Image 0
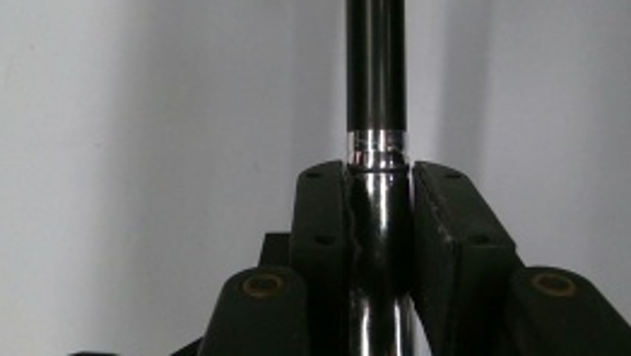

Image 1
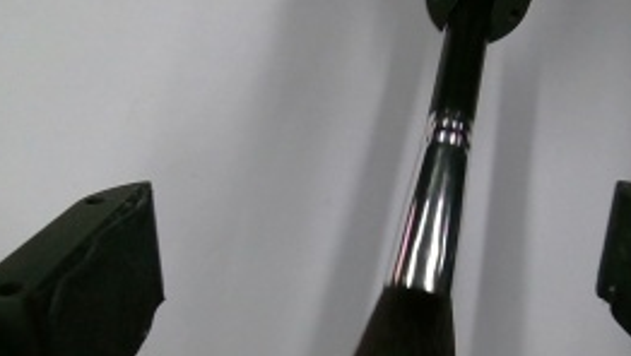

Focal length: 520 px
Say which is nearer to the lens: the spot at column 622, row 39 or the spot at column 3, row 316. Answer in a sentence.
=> Between the spot at column 622, row 39 and the spot at column 3, row 316, the lens is nearest to the spot at column 3, row 316.
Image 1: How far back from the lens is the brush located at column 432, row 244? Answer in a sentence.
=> The estimated depth of the brush located at column 432, row 244 from the camera is 4.5 inches.
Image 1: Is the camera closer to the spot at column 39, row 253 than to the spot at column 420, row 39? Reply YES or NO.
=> YES
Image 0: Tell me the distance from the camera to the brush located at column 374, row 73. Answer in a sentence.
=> Seen from the camera, the brush located at column 374, row 73 lies at a depth of 3.5 inches.
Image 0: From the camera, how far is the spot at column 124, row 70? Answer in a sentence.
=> The spot at column 124, row 70 appears at a camera distance of 6.7 inches.
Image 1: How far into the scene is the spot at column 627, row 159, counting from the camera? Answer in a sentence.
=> The spot at column 627, row 159 lies at roughly 7.0 inches from the camera.
